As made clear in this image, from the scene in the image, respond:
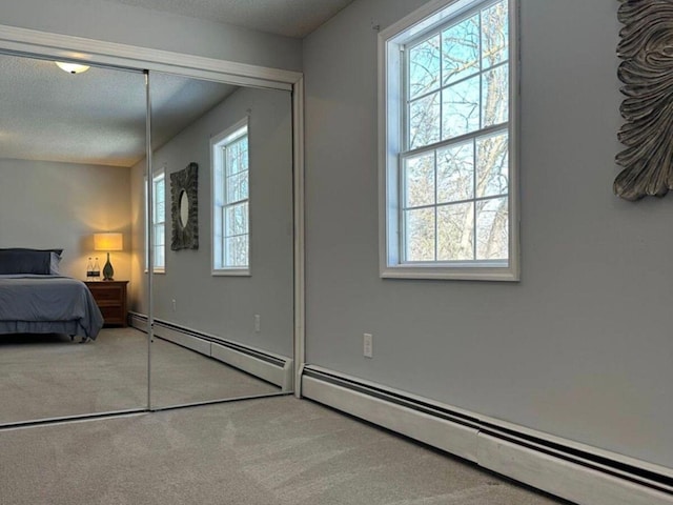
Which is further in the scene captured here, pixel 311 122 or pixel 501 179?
pixel 311 122

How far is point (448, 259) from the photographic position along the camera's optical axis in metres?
2.76

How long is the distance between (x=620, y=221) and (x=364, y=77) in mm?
1731

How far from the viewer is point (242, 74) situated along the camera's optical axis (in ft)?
12.2

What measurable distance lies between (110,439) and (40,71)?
6.42 feet

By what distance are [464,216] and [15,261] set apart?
236 cm

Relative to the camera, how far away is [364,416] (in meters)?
3.12

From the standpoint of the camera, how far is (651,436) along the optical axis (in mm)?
1860

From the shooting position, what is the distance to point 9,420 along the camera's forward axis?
3111 mm

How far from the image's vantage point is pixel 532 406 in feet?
7.43

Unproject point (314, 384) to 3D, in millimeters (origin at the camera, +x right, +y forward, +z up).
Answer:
(-128, 3602, -784)

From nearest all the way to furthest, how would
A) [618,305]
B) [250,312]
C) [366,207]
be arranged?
[618,305] → [366,207] → [250,312]

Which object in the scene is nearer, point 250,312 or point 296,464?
point 296,464

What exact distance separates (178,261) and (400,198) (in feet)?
4.78

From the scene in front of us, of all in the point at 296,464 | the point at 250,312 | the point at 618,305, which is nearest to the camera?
the point at 618,305

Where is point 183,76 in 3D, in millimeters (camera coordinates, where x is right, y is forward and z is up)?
(-898, 3559, 1033)

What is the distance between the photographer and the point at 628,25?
189 centimetres

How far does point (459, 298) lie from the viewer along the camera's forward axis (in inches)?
103

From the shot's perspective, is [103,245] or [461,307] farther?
[103,245]

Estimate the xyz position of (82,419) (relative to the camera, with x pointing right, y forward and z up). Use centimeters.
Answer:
(-135, 322, -89)

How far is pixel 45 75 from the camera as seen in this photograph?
3270 millimetres

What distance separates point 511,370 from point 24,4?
292 centimetres

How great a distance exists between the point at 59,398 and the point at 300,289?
4.93 feet
